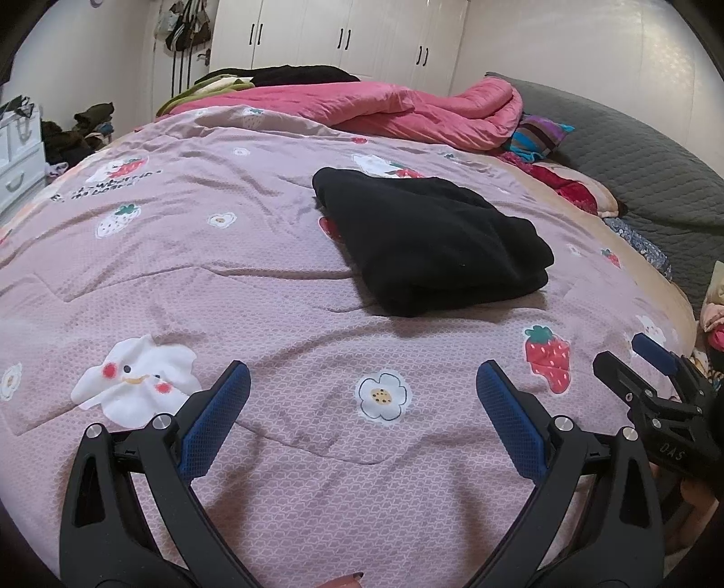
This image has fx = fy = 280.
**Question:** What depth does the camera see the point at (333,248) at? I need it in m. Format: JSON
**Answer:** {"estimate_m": 0.278}

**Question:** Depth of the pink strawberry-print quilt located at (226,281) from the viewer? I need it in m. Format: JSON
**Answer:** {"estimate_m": 0.210}

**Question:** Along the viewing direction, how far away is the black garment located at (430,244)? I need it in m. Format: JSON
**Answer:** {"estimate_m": 0.200}

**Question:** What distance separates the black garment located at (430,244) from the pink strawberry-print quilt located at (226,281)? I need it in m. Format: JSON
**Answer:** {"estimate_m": 0.164}

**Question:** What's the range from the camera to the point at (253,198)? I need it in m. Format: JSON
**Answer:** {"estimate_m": 0.329}

